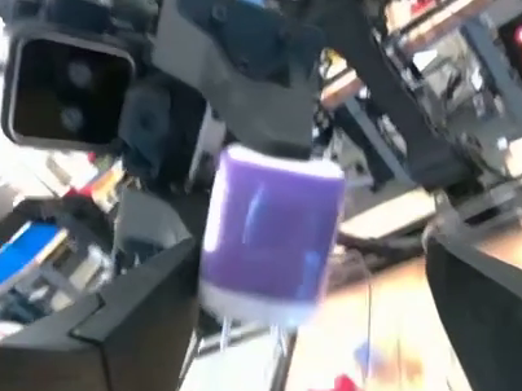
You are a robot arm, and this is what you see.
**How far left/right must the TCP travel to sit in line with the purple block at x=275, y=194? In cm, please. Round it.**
My estimate is 1 cm left.

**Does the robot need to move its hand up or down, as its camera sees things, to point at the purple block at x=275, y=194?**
Up, in its own frame.

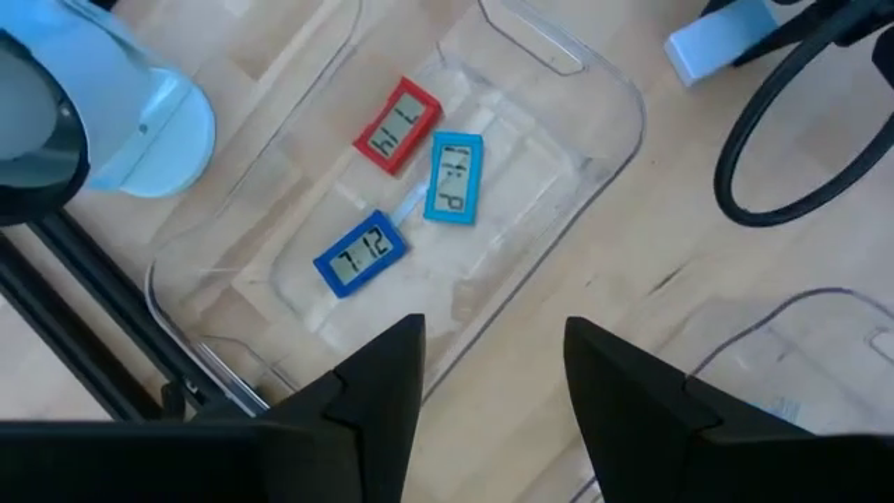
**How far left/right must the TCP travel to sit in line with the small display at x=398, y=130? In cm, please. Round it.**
My estimate is 5 cm left.

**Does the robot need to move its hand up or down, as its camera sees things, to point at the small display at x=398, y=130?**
Up, in its own frame.

